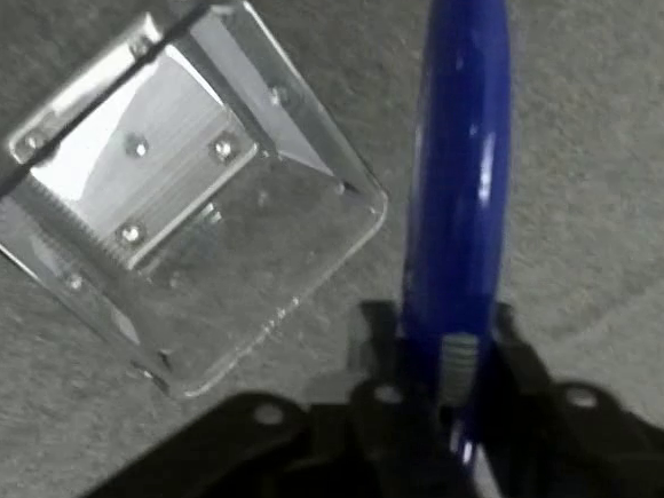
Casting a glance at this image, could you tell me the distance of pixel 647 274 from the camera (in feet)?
1.629

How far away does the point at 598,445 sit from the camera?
0.113 metres

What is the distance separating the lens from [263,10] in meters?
0.325

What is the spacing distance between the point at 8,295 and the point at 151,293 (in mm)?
57

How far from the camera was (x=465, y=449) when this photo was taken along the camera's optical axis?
0.468ft

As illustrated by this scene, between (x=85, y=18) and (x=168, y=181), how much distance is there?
70 millimetres

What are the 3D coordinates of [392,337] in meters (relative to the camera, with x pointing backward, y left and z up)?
(-0.154, -0.011, -0.016)

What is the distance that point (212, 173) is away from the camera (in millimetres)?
341

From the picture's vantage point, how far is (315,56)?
34.3 cm

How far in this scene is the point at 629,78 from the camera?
43.0cm

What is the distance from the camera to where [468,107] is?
0.134 m

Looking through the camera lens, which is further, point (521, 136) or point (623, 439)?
point (521, 136)

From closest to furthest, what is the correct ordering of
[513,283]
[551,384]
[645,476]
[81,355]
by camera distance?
1. [645,476]
2. [551,384]
3. [81,355]
4. [513,283]

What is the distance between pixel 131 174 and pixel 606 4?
9.30 inches

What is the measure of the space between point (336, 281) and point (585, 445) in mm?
282

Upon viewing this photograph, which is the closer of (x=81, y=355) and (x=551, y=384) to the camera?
(x=551, y=384)

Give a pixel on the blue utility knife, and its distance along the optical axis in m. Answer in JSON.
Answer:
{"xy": [460, 141], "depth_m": 0.135}

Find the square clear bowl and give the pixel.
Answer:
(232, 222)

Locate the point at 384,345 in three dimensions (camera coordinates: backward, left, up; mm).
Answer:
(-153, -9, -18)
